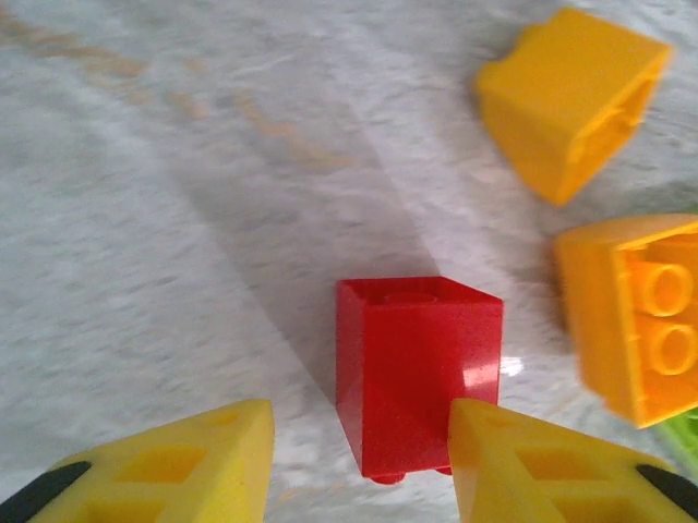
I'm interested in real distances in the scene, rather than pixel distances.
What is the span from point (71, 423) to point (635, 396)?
0.140m

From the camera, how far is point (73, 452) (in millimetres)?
107

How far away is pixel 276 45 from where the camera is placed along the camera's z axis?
10.6 centimetres

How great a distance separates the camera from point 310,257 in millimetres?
114

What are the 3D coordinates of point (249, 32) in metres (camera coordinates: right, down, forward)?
(-0.026, -0.056, 0.104)

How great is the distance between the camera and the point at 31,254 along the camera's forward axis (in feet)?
0.327

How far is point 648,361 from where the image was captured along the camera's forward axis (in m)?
0.108

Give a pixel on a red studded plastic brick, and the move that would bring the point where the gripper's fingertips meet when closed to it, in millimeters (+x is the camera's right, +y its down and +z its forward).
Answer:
[417, 372], offset (12, -12, -1)

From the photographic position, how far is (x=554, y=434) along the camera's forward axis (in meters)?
0.072

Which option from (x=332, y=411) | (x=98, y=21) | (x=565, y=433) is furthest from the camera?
(x=332, y=411)

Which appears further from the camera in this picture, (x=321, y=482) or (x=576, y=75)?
(x=321, y=482)

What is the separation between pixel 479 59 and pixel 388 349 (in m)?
0.084

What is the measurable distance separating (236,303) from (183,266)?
1.6 centimetres

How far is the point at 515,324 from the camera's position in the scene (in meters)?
0.131

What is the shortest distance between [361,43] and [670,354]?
113 mm

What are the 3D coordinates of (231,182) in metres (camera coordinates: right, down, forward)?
(-0.031, -0.020, 0.108)

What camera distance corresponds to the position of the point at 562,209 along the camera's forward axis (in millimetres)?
129

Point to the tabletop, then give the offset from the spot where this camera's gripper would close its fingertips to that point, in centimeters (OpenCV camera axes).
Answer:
(165, 218), offset (-4.8, -4.6, 1.2)

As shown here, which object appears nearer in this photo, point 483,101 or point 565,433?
point 565,433
